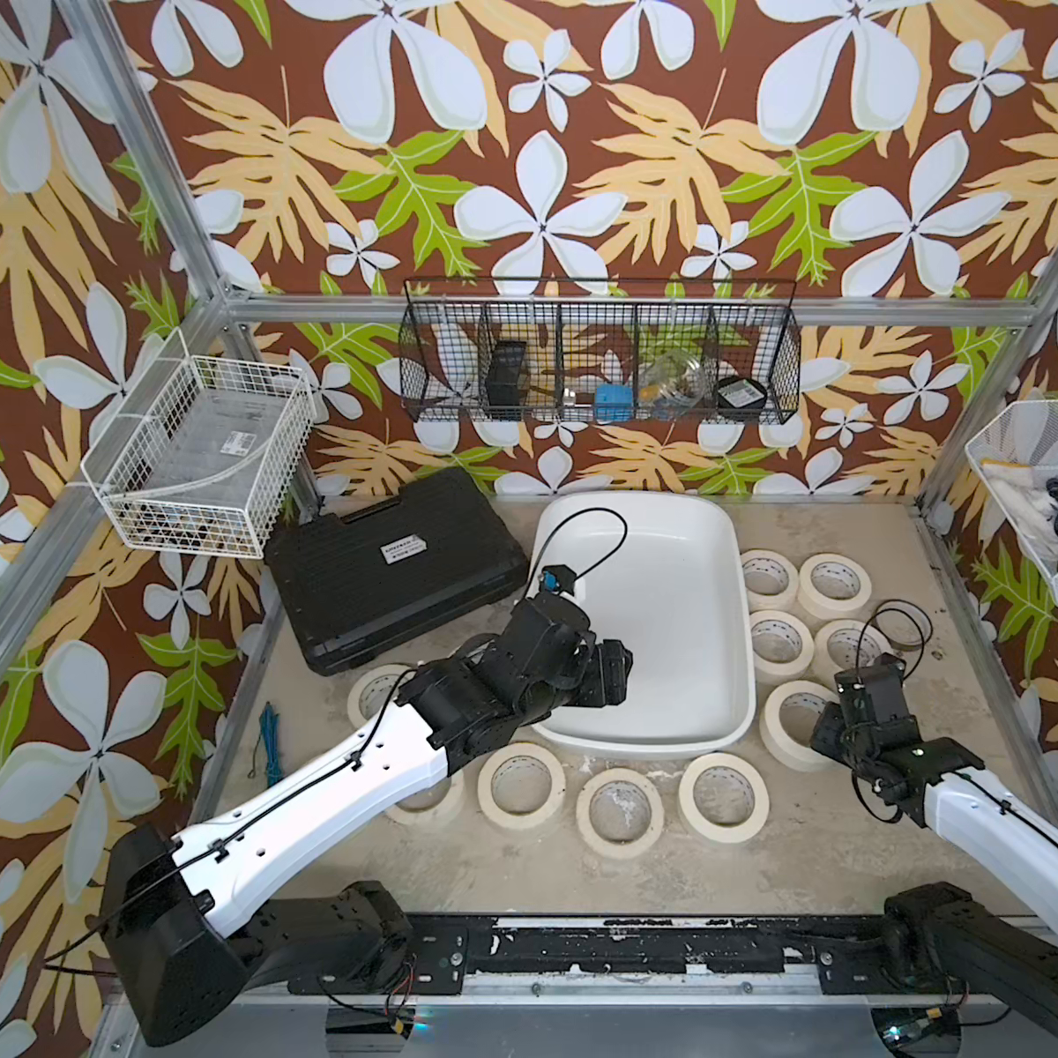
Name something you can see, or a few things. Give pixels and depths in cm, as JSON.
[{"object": "masking tape roll seven", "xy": [543, 814], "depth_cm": 83.3}, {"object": "masking tape roll eight", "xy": [771, 581], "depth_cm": 111.5}, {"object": "masking tape roll nine", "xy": [622, 851], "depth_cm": 79.9}, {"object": "masking tape roll twelve", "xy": [724, 798], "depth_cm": 88.0}, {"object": "masking tape roll five", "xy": [832, 585], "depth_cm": 111.0}, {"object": "black plastic tool case", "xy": [383, 575], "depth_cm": 103.9}]
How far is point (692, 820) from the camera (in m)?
0.824
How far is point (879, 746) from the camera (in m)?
0.665
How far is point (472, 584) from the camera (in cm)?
102.7
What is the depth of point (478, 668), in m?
0.575
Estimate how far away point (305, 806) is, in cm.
44.6
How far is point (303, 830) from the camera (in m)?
0.430
